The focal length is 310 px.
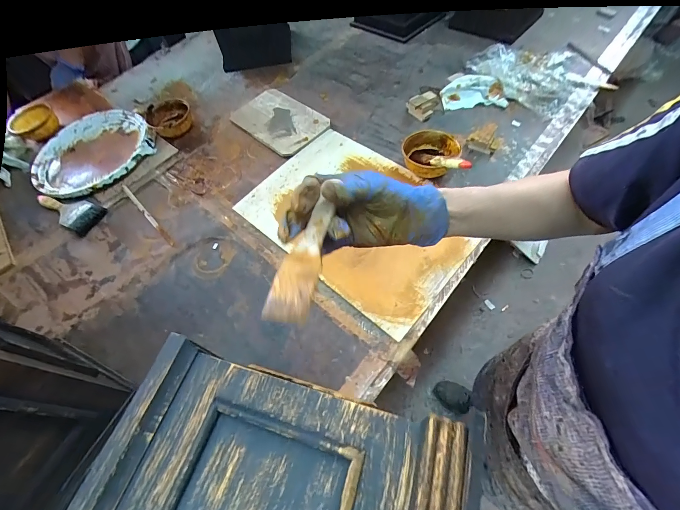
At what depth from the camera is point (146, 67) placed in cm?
101.9

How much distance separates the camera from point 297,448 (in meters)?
0.260

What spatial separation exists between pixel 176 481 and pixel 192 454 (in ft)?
0.064

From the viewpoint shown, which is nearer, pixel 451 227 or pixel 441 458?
pixel 441 458

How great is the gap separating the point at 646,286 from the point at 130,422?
40.9cm

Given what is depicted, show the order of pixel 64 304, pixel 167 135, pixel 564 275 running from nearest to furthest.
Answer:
pixel 64 304
pixel 167 135
pixel 564 275

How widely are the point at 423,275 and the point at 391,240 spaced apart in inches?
10.86

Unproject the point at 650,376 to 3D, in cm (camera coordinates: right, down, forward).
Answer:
(18.8, 7.4, 19.0)

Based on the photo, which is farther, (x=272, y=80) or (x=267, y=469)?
(x=272, y=80)

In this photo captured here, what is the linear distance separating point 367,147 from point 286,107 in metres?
0.255

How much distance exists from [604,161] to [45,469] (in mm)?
671

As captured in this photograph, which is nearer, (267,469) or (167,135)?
(267,469)

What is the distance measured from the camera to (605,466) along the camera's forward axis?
23.0 cm

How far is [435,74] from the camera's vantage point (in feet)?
2.575

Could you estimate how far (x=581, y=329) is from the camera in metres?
0.237

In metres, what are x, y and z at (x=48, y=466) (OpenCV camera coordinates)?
(-0.343, 0.248, 0.369)

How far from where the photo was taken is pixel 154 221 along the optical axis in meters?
0.673

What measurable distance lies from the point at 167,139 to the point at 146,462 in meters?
0.781

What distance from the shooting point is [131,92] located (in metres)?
0.956

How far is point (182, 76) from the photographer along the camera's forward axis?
0.963 m

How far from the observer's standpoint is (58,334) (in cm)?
55.6

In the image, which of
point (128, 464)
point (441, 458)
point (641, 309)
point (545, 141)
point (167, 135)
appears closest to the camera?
point (641, 309)

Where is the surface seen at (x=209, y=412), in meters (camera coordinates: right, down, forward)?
(-0.115, 0.139, 0.277)
